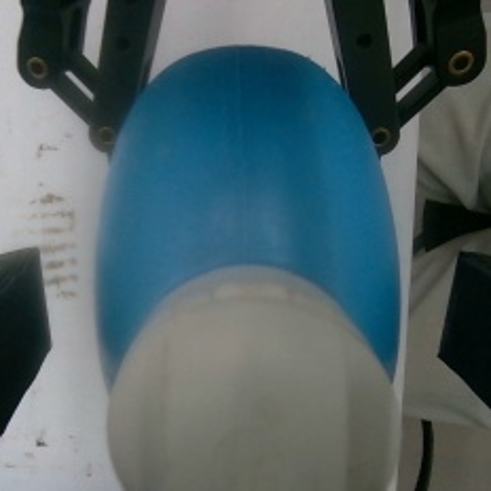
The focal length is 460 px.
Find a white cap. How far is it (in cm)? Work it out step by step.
Position in the image: (252, 407)
Endpoints: (115, 387), (390, 387)
Size in the image = 390 − 115 = 275 px
Real size ≈ 2.7 cm
Depth = focal length × real size ÷ size in the image = 460 × 2.7 ÷ 275 = 4.5 cm
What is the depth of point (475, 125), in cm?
39.6
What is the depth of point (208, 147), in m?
0.060
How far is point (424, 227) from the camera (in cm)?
52.9
